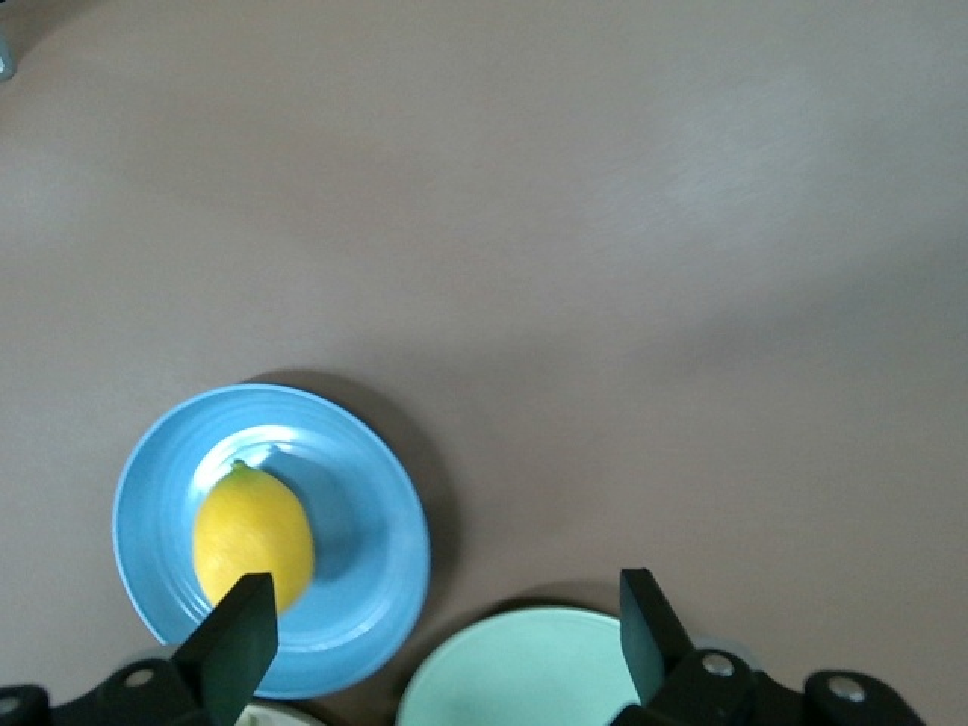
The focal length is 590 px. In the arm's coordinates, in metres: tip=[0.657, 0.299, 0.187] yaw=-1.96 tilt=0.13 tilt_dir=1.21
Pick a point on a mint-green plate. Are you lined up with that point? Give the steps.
Mint-green plate: at (533, 666)
Spot straight below the gripper: (507, 427)
Offset right in the image ≈ 0.016 m
Offset up in the image ≈ -0.149 m
Image right, in the arm's axes = (cos(yaw), sin(yaw)) = (cos(-1.96), sin(-1.96)) = (-0.379, -0.925)
Image up, in the arm's axes = (-sin(yaw), cos(yaw)) = (0.925, -0.379)
Move = offset right * image right + offset up * image up = 0.016 * (-0.379, -0.925) + (-0.149) * (0.925, -0.379) = (-0.144, 0.042) m
Goal = tip + move = (0.657, 0.299) + (-0.144, 0.042) = (0.513, 0.341) m
Length of the move = sqrt((-0.144)^2 + 0.042^2) = 0.150 m
Lined up (within 0.02 m)? 0.150 >= 0.02, so no
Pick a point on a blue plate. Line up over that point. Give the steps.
Blue plate: at (357, 611)
Spot straight below the gripper: (507, 427)
Offset right in the image ≈ -0.093 m
Offset up in the image ≈ -0.116 m
Image right, in the arm's axes = (cos(yaw), sin(yaw)) = (cos(-1.96), sin(-1.96)) = (-0.379, -0.925)
Image up, in the arm's axes = (-sin(yaw), cos(yaw)) = (0.925, -0.379)
Move = offset right * image right + offset up * image up = -0.093 * (-0.379, -0.925) + (-0.116) * (0.925, -0.379) = (-0.072, 0.130) m
Goal = tip + move = (0.657, 0.299) + (-0.072, 0.130) = (0.585, 0.429) m
Length of the move = sqrt((-0.072)^2 + 0.130^2) = 0.149 m
Already lined up (within 0.02 m)? 0.149 >= 0.02, so no
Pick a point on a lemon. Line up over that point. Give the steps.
Lemon: at (250, 522)
Spot straight below the gripper: (507, 427)
Offset right in the image ≈ -0.134 m
Offset up in the image ≈ -0.041 m
Image right, in the arm's axes = (cos(yaw), sin(yaw)) = (cos(-1.96), sin(-1.96)) = (-0.379, -0.925)
Image up, in the arm's axes = (-sin(yaw), cos(yaw)) = (0.925, -0.379)
Move = offset right * image right + offset up * image up = -0.134 * (-0.379, -0.925) + (-0.041) * (0.925, -0.379) = (0.013, 0.139) m
Goal = tip + move = (0.657, 0.299) + (0.013, 0.139) = (0.670, 0.438) m
Length of the move = sqrt(0.013^2 + 0.139^2) = 0.140 m
Already lined up (within 0.02 m)? 0.140 >= 0.02, so no
